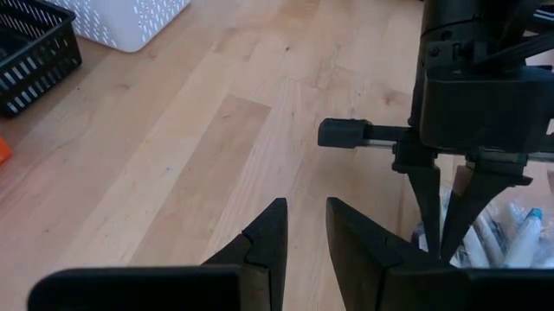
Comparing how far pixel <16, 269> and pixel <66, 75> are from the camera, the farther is pixel <66, 75>.
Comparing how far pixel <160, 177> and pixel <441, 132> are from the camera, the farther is pixel <160, 177>.
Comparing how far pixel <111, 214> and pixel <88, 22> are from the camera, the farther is pixel <88, 22>.
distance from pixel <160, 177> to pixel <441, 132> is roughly 20.8 cm
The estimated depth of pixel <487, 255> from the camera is 21.6 cm.
